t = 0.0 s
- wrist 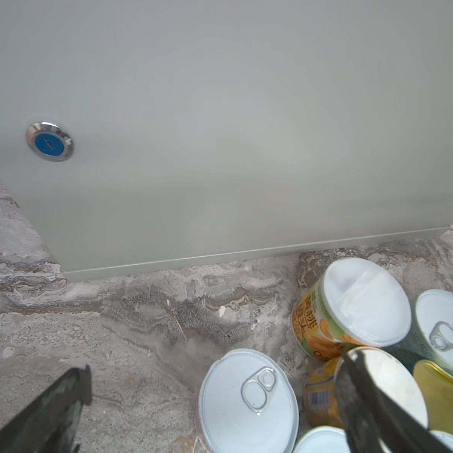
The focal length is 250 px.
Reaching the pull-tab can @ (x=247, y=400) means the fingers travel three centimetres to the right, ten centimetres down and six centimetres forward.
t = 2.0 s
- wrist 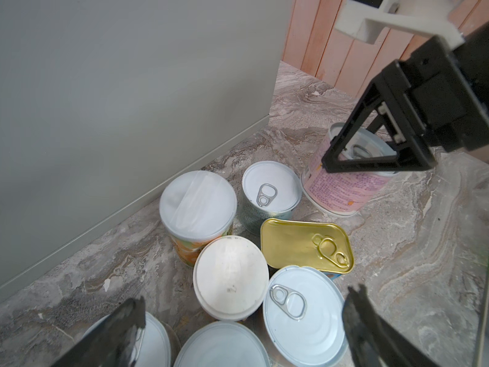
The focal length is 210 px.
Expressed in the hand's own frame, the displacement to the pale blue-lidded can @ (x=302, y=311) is six centimetres to the right, eight centimetres down and five centimetres forward.
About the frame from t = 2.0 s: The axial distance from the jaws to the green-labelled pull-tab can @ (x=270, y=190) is sixteen centimetres.
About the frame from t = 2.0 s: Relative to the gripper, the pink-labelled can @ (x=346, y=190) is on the right.
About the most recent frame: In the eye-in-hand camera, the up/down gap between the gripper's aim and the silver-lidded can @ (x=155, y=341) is eight centimetres down.
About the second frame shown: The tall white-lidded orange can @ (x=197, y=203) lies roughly twelve centimetres from the fingertips.
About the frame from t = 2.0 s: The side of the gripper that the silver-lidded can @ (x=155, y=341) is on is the left.
